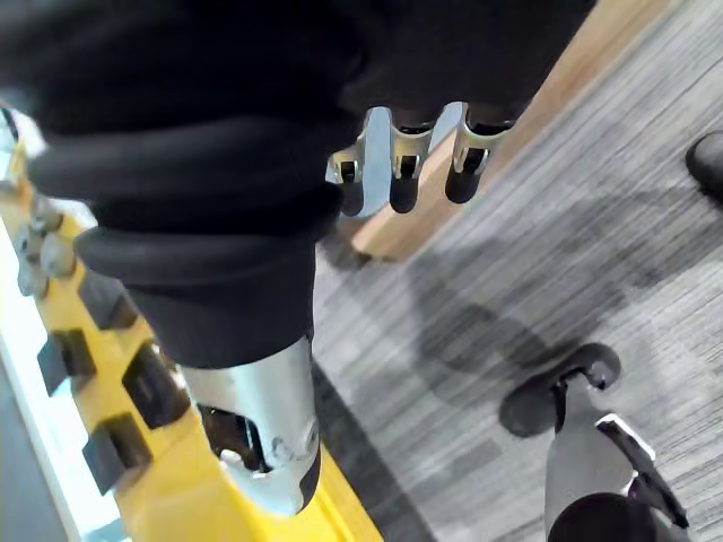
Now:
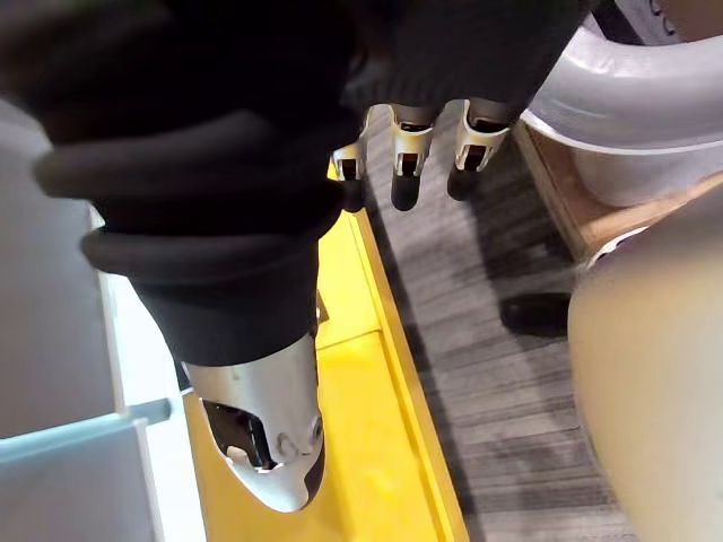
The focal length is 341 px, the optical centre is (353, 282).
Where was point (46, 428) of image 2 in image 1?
out of view
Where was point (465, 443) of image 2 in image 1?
[385, 449]
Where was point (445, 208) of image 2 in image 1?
hidden
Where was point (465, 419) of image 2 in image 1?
[378, 427]
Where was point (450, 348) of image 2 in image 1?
[345, 367]
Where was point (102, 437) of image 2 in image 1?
out of view
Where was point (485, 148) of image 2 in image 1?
on the gripper
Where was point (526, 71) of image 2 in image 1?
on the gripper
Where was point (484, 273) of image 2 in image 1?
[349, 292]
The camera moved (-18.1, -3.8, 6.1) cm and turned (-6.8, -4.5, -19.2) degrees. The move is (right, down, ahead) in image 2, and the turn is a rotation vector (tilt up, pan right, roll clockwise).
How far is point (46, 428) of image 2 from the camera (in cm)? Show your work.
In image 1: out of view, so can't triangulate
Estimated depth ≈ 73.0 cm
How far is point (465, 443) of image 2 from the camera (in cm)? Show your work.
In image 1: (385, 449)
Lens distortion: small
Without the rotation = (385, 449) rotated by (6.8, 4.5, 19.2) degrees = (362, 408)
Disparity in x = 362 - 465 = -103 px
Pixels from centre = 362 - 353 = 9 px
Depth = (focal length × move right - pixels from centre × move ahead) / disparity = (341 × (-18.1) - 9 × 6.1) / (-103) = (-6172.1 - 54.9) / (-103) = -6227 / (-103) = 60.5 cm
